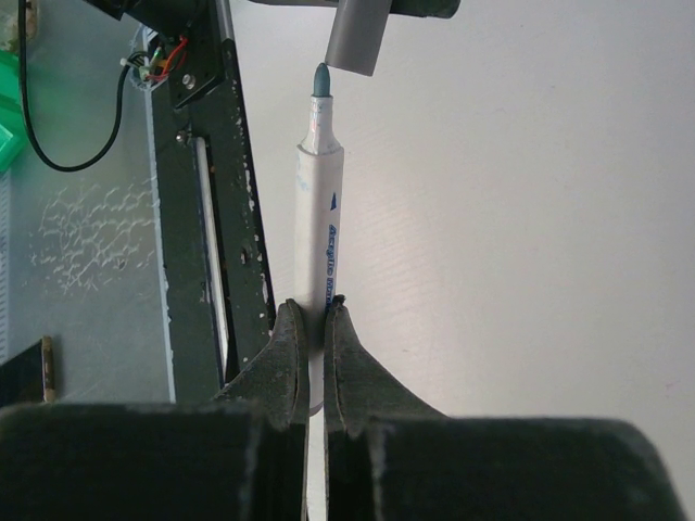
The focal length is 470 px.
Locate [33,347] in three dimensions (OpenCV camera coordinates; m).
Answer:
(-0.375, 0.104, 0.535)

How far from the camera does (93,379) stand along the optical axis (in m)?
0.480

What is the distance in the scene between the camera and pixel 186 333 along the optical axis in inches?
16.21

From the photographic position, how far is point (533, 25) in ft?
0.948

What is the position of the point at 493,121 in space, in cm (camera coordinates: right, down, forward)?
(9.0, -8.6, 29.4)

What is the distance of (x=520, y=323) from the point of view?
0.270 metres

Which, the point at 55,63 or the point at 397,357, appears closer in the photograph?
the point at 397,357

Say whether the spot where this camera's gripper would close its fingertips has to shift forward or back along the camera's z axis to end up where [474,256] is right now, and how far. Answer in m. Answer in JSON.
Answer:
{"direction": "forward", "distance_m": 0.140}

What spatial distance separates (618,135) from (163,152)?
1.304 feet

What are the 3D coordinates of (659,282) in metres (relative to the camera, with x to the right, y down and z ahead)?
(0.154, 0.011, 0.238)

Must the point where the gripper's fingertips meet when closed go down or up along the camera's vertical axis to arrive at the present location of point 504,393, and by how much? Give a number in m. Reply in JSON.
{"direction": "down", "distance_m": 0.058}

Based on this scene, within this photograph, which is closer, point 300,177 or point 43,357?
point 300,177

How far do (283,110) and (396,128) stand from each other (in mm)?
113

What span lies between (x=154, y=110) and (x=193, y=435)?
52.6 centimetres

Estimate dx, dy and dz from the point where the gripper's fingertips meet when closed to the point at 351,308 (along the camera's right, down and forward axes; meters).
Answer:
(0.012, 0.017, 0.181)

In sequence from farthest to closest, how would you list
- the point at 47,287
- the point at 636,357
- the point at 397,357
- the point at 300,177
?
1. the point at 47,287
2. the point at 397,357
3. the point at 636,357
4. the point at 300,177

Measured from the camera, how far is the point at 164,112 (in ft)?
1.569

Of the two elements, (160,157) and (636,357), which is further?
(160,157)

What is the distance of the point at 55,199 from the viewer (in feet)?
1.912

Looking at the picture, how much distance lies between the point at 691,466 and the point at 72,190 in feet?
2.073

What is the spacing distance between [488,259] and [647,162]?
0.094 metres

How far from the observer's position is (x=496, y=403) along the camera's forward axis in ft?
0.887

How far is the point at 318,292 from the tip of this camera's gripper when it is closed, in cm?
2.1

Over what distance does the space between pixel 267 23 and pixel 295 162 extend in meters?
0.145

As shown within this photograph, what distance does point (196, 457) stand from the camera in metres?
0.031

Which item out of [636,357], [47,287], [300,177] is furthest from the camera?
[47,287]

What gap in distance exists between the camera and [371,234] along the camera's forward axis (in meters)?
0.330
